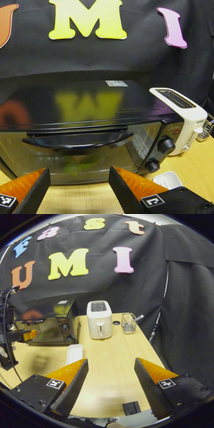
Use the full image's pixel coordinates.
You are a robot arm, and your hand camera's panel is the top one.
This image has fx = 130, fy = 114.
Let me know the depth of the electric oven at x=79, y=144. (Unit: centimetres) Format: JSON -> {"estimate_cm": 13.2}
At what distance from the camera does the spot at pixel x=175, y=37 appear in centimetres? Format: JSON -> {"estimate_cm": 54.5}
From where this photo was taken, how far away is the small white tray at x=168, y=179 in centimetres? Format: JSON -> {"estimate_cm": 23.5}
